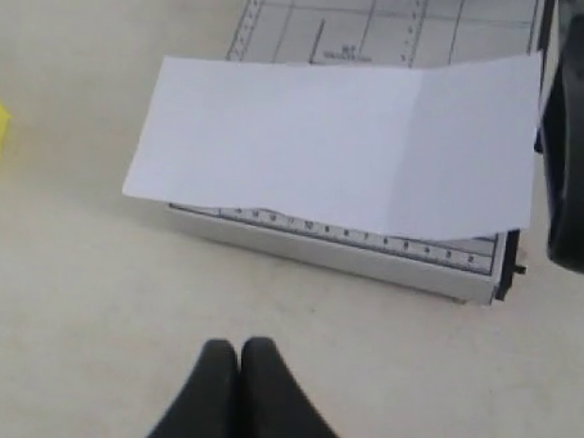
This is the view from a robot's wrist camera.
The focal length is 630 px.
**Question:** Does the spot at (4, 3) appear deeper in the image than the white paper at (348, 145)?
**Answer:** yes

**Question:** Is it more than 700 mm from the camera to the spot at (452, 359)?
**Answer:** no

**Question:** Depth to the spot at (26, 371), please. Measure in mm. Reply in plain English.
**Answer:** Its depth is about 363 mm.

**Question:** Say the depth of the spot at (218, 335). Measure in mm. Reply in plain English.
**Answer:** Roughly 356 mm from the viewpoint.

**Question:** Please determine how far apart the spot at (505, 317) and the white paper at (348, 145) are. Measure in mm. Reply in plain English.
**Answer:** I'd say 120 mm.

**Question:** For this image, determine the depth of the spot at (232, 239). Measure in mm. Reply in plain English.
**Answer:** 362 mm.

**Question:** If I'm looking through this camera, how far away is the spot at (505, 317)? Measure in mm. Reply in plain English.
**Answer:** Depth: 339 mm.

**Question:** Would the spot at (532, 269) be more than 100 mm from the camera in this shot?
**Answer:** yes

